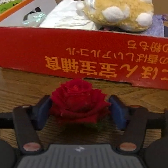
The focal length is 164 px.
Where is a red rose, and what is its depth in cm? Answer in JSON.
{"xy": [79, 100], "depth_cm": 12.8}
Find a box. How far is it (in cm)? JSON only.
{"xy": [102, 59], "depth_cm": 17.1}
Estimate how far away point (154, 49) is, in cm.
14.7
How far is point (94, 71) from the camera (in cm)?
18.5
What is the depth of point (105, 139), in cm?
13.5
